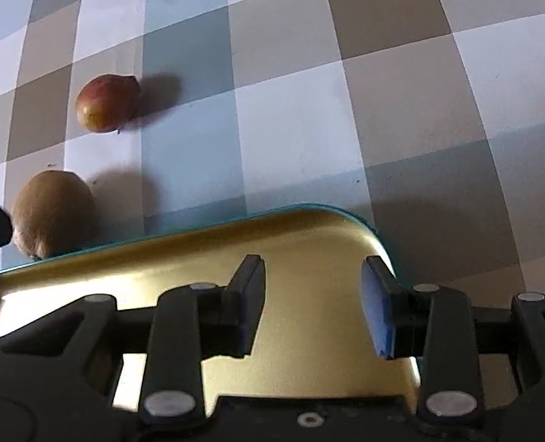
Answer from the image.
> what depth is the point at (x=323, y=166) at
Roughly 24.7 centimetres
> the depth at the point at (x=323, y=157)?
Roughly 24.8 centimetres
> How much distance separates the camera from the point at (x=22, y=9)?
Roughly 37.0 centimetres
